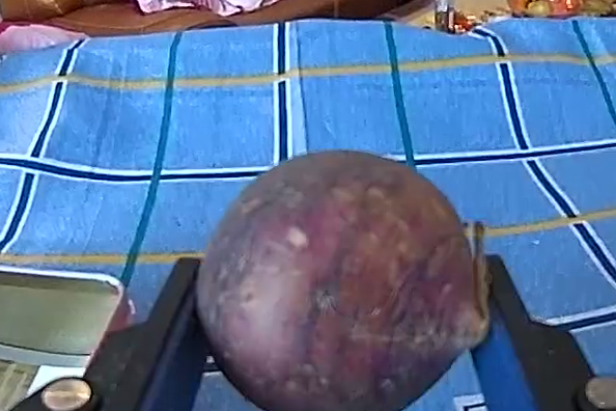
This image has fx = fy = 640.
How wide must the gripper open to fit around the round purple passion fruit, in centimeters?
5 cm

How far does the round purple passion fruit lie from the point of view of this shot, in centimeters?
9 cm

